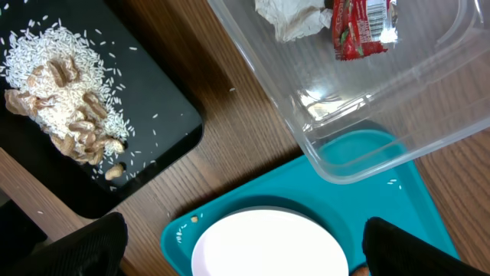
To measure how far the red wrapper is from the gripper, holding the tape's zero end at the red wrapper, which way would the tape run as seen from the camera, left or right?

left

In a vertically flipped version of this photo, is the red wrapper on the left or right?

right

